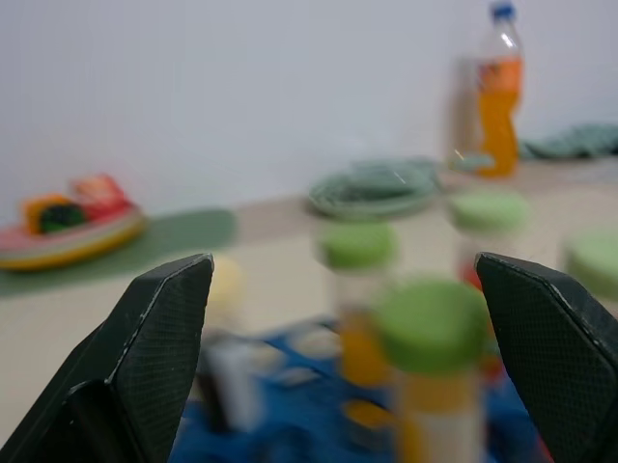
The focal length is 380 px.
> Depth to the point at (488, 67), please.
55.8 centimeters.
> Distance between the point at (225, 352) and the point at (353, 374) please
6.4 centimeters.
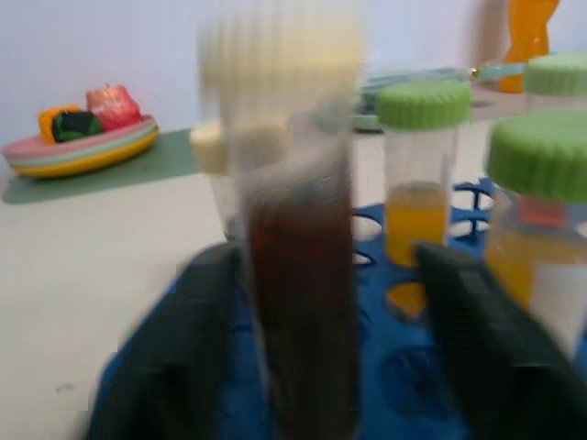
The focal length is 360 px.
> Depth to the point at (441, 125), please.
12.6 centimeters.
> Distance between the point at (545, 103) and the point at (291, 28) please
12.2 centimeters.
